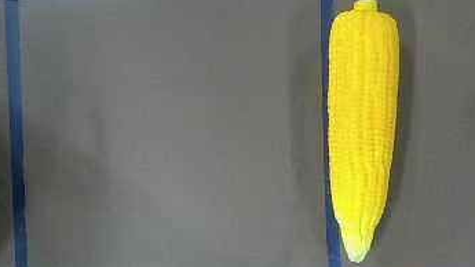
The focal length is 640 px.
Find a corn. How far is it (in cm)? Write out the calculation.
Position in the image: (365, 48)
Edges: (358, 262), (365, 0)
Size in pixels = √((365 - 358)² + (262 - 0)²) = 262 px
Physical size ≈ 18.7 cm
Depth = focal length × physical size / size in pixels = 640 × 18.7 / 262 = 45.7 cm
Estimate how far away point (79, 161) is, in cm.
49.5
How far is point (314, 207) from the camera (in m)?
0.497
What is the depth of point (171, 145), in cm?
49.4
